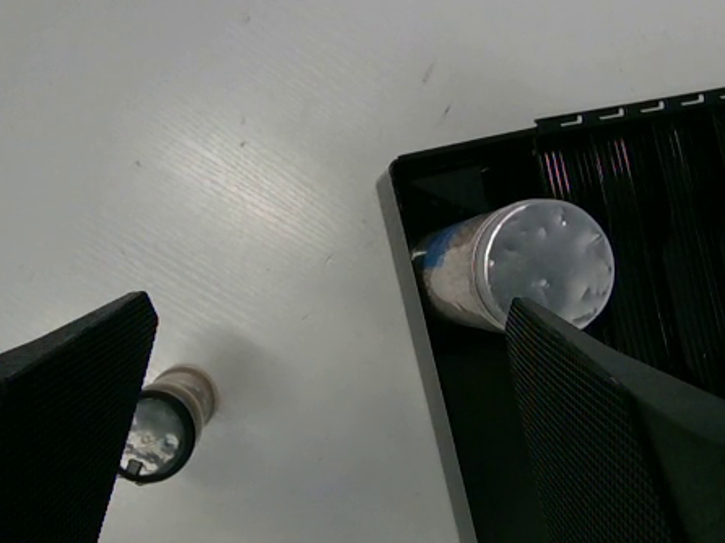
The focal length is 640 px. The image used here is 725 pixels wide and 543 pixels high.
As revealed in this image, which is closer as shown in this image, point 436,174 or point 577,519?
point 577,519

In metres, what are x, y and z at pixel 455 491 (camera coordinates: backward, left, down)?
(-0.405, -0.058, 0.137)

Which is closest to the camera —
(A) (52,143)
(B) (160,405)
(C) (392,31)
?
(B) (160,405)

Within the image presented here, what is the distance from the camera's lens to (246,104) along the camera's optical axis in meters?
0.40

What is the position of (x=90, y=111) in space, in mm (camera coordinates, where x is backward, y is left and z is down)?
(-384, 168, -99)

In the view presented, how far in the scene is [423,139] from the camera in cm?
40.9

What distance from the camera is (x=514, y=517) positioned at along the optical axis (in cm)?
40.6

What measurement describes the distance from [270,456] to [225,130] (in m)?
0.20

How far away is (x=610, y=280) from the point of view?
10.33 inches

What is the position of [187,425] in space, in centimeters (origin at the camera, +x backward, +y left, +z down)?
(-28.7, 7.8, 6.8)

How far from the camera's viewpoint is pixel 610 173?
1.354 feet

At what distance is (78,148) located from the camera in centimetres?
38.2

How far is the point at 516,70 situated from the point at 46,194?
1.016ft

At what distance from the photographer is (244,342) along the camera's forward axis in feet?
1.29

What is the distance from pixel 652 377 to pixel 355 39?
0.35 meters

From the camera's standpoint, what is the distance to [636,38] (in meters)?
0.43

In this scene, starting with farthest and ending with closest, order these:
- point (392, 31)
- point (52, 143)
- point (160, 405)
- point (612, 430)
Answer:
point (392, 31), point (52, 143), point (160, 405), point (612, 430)

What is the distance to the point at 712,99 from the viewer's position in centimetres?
38.0

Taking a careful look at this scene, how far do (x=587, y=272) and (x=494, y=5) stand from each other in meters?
0.24

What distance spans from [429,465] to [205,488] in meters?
0.14

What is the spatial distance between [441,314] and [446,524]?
0.14m

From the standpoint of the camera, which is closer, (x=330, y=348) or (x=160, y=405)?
(x=160, y=405)
